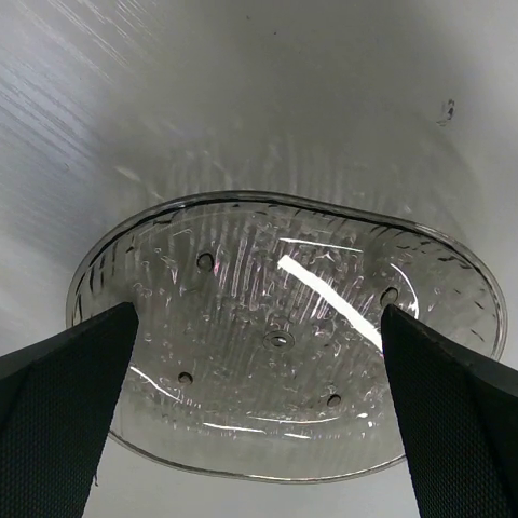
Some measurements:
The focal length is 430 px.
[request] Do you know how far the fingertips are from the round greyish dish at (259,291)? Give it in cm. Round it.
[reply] 1
